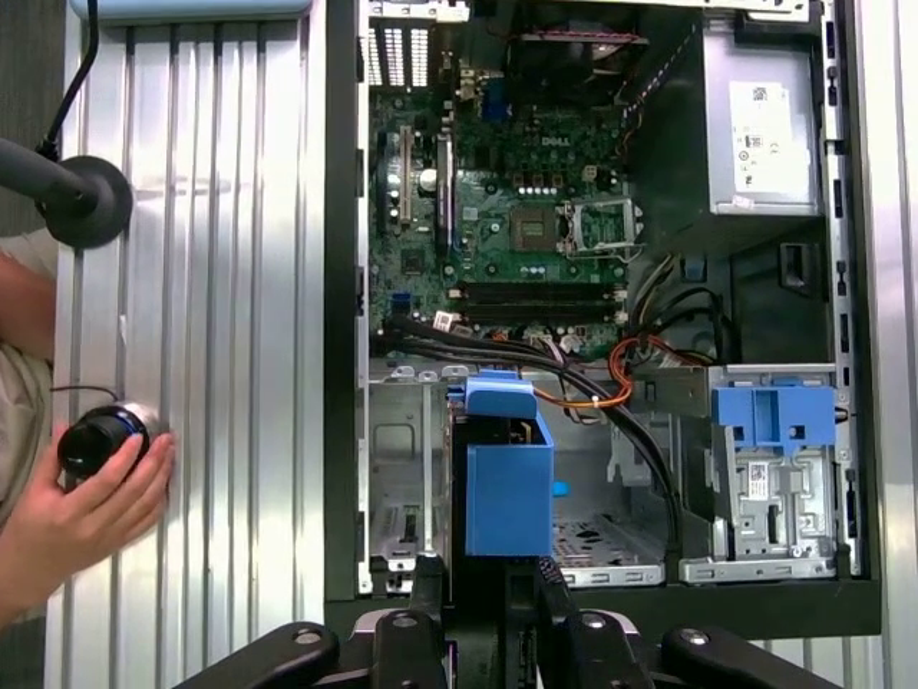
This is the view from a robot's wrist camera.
| breadth of the blue bracket near <785, 416> | 4.1 centimeters. |
| Euclidean the blue bracket near <785, 416>–the circuit board near <531, 264> | 24.4 centimeters. |
| closest between the circuit board and the blue bracket near <785, 416> | The blue bracket. |
